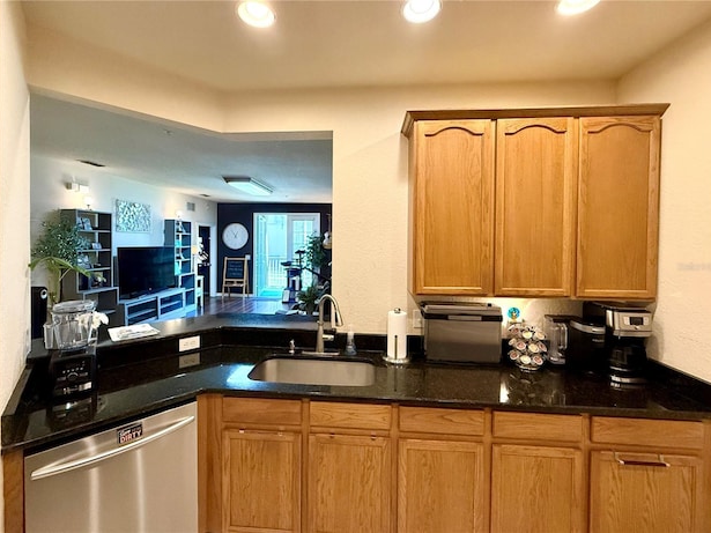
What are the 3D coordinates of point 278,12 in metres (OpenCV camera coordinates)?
(-0.34, -1.11, 1.51)

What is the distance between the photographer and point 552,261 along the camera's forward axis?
1837 millimetres

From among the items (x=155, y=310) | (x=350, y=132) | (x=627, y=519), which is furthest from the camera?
(x=155, y=310)

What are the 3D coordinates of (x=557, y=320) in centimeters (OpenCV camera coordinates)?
(116, 31, 202)

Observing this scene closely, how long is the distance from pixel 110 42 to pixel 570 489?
3.02 metres

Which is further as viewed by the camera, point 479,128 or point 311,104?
point 311,104

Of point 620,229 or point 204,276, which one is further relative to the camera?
point 204,276

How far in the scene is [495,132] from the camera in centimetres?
184

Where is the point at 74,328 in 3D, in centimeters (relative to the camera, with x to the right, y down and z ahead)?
(-132, 29, 162)

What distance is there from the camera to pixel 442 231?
1881 millimetres

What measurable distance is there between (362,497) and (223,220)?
341 inches

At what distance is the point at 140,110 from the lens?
78.2 inches

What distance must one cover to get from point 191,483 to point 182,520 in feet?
0.51

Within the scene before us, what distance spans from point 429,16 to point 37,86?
6.29 feet

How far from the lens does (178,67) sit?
196cm

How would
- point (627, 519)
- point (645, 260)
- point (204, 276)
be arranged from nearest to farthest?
point (627, 519) < point (645, 260) < point (204, 276)

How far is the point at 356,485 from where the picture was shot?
1606 mm

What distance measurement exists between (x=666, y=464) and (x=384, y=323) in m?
1.42

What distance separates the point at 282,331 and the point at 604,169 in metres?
2.02

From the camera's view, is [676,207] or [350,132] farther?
[350,132]

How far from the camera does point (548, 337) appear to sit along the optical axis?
2.05 meters

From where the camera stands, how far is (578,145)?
1.80 m

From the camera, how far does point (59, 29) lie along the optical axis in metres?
1.68
